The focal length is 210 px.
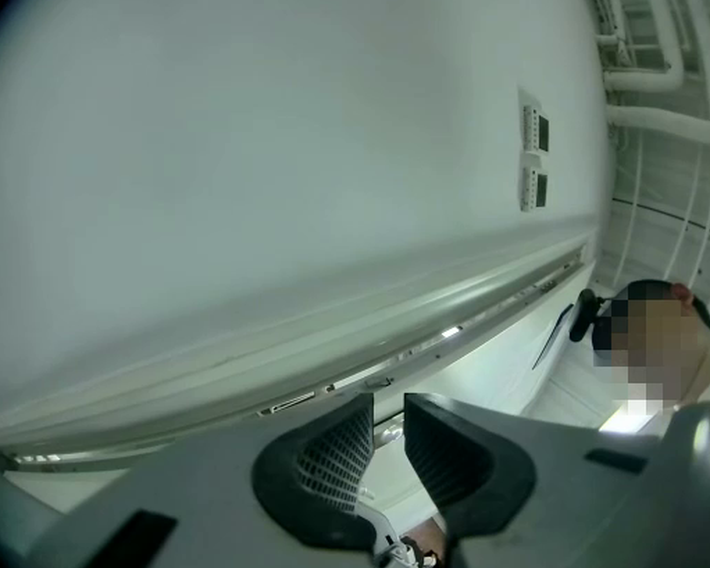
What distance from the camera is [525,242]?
0.334 metres

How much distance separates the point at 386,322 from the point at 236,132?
250mm

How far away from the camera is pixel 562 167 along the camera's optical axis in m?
0.332

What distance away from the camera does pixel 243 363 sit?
208mm

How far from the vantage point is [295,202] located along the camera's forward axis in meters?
0.188

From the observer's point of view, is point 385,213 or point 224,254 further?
point 385,213

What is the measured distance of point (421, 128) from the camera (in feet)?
0.665

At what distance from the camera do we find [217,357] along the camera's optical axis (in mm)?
198

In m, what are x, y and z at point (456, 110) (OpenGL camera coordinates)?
(0.121, 0.229, -0.206)

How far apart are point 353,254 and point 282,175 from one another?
0.339ft

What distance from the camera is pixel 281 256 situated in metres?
0.199

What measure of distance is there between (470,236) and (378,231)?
15.4 cm

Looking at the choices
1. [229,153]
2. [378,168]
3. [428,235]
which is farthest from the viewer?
[428,235]

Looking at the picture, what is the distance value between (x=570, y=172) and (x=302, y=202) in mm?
697

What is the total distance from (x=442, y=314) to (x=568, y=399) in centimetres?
201.7

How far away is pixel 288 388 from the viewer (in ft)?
0.774

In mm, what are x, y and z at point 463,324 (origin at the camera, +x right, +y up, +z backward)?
(176, -67, -309)

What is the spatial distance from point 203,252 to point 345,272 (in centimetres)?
13.7

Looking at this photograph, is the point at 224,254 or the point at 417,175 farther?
the point at 417,175

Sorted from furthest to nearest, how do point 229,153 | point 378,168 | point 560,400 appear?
1. point 560,400
2. point 378,168
3. point 229,153

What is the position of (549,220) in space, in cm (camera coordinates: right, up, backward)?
(45.3, 16.0, -35.9)

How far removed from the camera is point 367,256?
0.230 meters

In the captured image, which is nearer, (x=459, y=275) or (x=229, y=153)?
(x=229, y=153)
